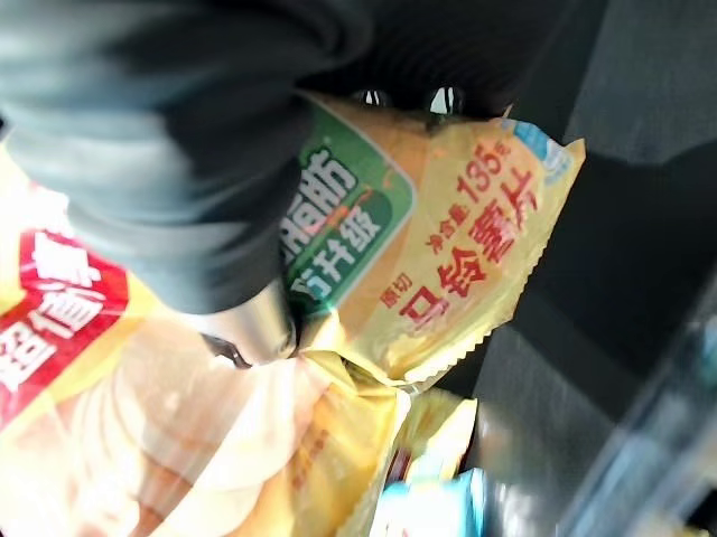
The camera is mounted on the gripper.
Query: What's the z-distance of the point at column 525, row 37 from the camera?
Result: It's 2.6 inches away.
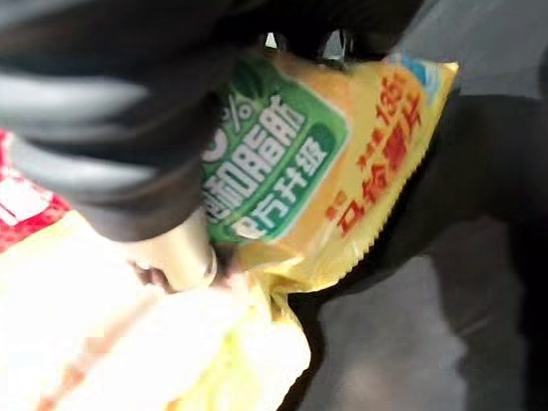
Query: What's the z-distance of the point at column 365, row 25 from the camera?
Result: It's 3.0 inches away.
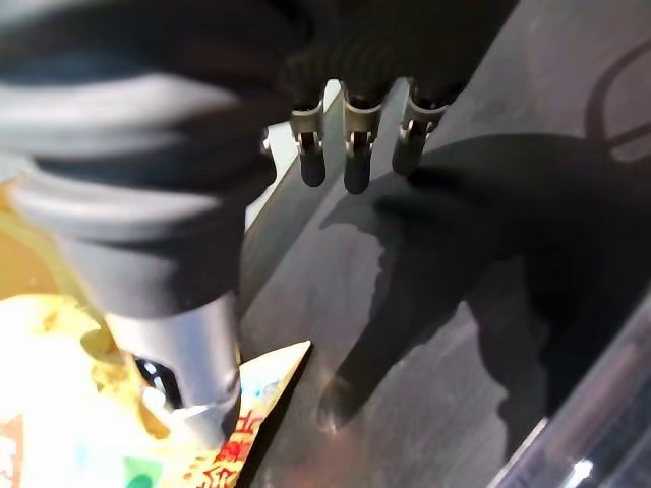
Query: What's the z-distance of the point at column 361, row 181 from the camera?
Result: It's 6.9 inches away.
